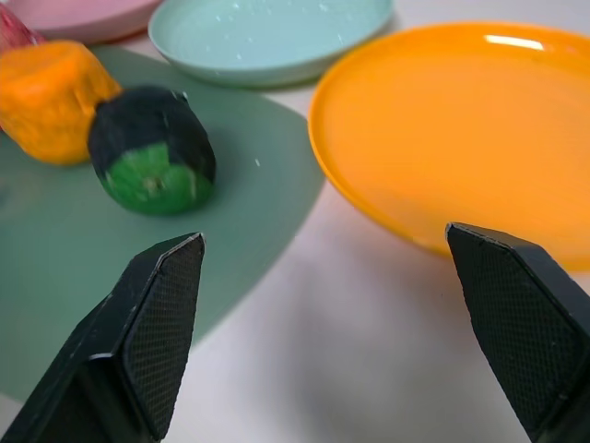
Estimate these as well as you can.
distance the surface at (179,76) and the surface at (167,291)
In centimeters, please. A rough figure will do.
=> roughly 25 centimeters
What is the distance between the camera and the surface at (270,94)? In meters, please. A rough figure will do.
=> roughly 0.25 meters
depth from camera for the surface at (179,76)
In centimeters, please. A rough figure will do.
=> roughly 28 centimeters
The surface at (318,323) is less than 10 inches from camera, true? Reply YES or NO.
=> YES
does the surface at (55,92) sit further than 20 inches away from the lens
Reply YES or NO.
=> NO
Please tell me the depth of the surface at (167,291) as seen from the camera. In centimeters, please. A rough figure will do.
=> roughly 7 centimeters
